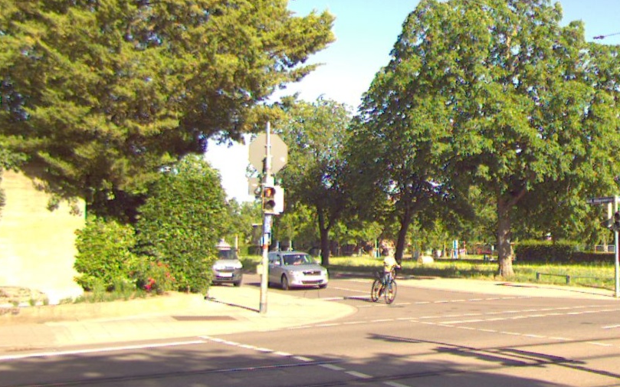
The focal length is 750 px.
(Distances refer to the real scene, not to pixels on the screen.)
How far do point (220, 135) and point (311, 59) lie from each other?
315 cm

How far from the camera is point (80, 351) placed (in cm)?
1073

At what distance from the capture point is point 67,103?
51.9 ft

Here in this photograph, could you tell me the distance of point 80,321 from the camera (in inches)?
572

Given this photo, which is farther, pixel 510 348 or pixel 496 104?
pixel 496 104

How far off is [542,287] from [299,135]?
25.6 m

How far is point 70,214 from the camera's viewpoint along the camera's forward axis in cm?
1788

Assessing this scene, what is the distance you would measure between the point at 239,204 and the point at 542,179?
42390 mm

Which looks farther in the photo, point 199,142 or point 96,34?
point 199,142

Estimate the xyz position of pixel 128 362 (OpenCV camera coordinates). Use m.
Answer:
(-2.08, 1.91, 9.23)

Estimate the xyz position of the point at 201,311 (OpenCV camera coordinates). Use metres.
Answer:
(-2.22, 2.42, 16.53)

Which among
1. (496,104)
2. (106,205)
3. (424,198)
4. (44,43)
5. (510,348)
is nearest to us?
(510,348)

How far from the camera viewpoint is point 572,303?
64.2 feet

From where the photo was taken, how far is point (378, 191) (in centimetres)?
3994

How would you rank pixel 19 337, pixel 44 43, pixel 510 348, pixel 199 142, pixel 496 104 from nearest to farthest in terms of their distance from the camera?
pixel 510 348 → pixel 19 337 → pixel 44 43 → pixel 199 142 → pixel 496 104

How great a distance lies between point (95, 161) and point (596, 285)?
18.1 m

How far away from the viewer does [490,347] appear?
1022 centimetres

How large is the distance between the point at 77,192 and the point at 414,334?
9.21m

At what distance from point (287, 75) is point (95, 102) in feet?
16.1

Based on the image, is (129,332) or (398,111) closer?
(129,332)

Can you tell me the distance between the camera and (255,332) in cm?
1312

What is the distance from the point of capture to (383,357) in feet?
30.3

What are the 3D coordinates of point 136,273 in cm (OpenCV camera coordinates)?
(-397, 184, 1853)
